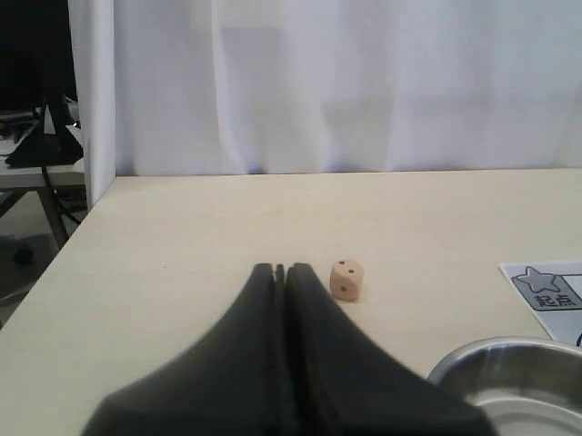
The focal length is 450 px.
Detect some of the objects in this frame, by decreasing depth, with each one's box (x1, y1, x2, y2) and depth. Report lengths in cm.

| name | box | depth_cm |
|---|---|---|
| black monitor | [0, 0, 83, 167] | 73.2 |
| white curtain | [70, 0, 582, 181] | 62.6 |
| white paper sheet | [500, 261, 582, 346] | 44.4 |
| small wooden block | [330, 259, 364, 301] | 42.3 |
| silver metal bowl | [428, 337, 582, 436] | 33.4 |

